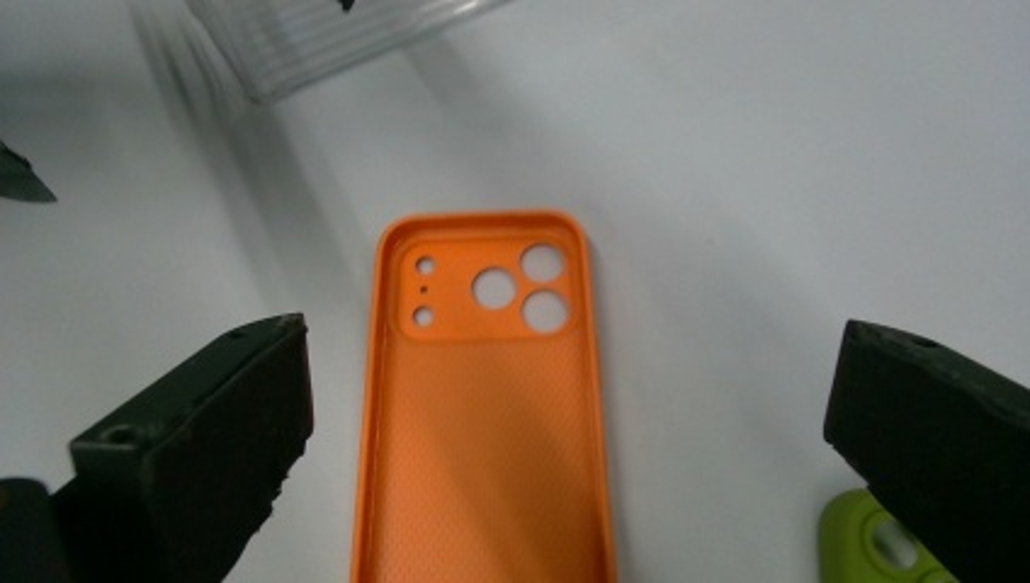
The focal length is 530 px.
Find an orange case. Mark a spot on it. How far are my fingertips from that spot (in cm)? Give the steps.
Where the fingertips would meet: at (556, 322), depth ≈ 11.2 cm
Orange case: at (484, 470), depth ≈ 16.8 cm
Ahead = object depth − fingertip depth = 16.8 − 11.2 = 5.6 cm
Right of the fingertips ≈ -1.8 cm
Down from the fingertips ≈ 5.0 cm
Straight-line distance = √(ahead² + right² + down²) = √(5.6² + (-1.8)² + 5.0²) = 7.7 cm
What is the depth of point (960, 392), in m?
0.067
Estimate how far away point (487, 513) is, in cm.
16.3
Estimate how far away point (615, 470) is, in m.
0.167
